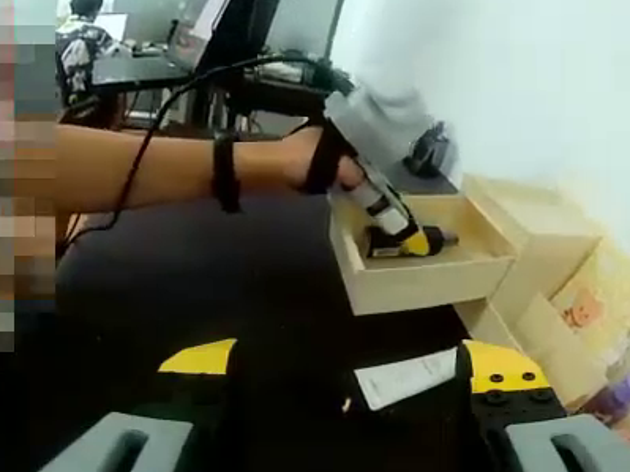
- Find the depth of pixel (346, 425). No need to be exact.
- 246mm
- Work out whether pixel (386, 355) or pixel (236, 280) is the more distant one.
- pixel (236, 280)
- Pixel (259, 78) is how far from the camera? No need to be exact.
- 1293mm
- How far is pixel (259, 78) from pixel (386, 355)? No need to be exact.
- 1292mm
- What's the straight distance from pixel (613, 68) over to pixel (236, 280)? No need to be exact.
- 588mm
